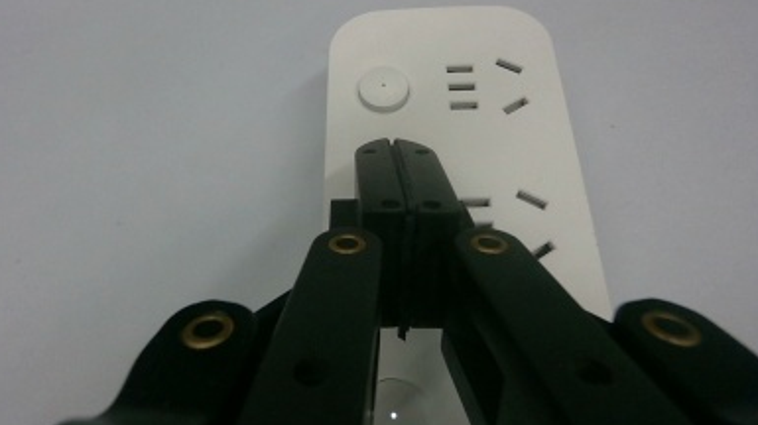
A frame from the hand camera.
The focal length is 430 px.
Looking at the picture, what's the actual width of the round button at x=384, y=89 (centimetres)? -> roughly 1.4 centimeters
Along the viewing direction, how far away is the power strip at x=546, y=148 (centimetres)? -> roughly 11.7 centimeters
